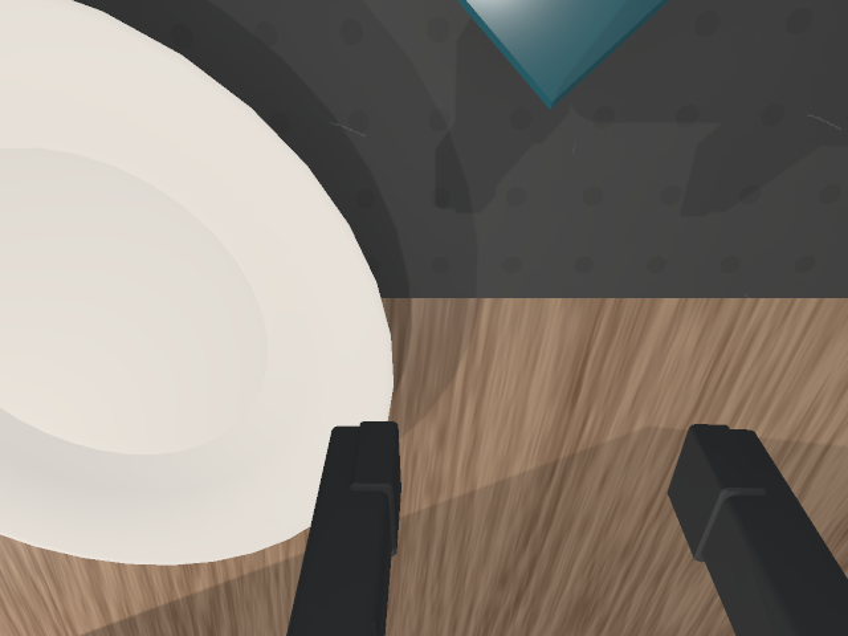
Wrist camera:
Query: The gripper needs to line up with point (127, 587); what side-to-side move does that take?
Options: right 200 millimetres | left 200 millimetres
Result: left 200 millimetres
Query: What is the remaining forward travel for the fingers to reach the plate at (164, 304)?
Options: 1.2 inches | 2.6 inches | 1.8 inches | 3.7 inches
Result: 3.7 inches
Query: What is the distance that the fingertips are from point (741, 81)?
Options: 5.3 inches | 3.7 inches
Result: 5.3 inches
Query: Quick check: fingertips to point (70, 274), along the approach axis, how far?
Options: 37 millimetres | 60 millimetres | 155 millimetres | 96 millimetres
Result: 96 millimetres
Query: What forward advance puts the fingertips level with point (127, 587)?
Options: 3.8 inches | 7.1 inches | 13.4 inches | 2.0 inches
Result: 3.8 inches
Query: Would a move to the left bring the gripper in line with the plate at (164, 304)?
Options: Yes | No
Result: Yes
